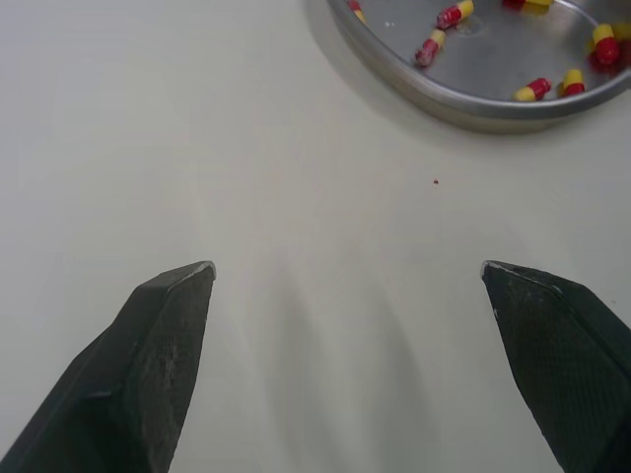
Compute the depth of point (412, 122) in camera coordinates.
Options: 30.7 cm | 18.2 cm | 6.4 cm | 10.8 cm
18.2 cm
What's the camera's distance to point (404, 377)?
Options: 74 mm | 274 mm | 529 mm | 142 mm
142 mm
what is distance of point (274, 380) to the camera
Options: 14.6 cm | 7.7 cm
14.6 cm
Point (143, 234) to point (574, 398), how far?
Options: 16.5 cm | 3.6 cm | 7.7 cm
16.5 cm
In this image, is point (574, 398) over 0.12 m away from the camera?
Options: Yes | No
No
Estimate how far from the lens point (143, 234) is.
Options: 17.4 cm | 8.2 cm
17.4 cm
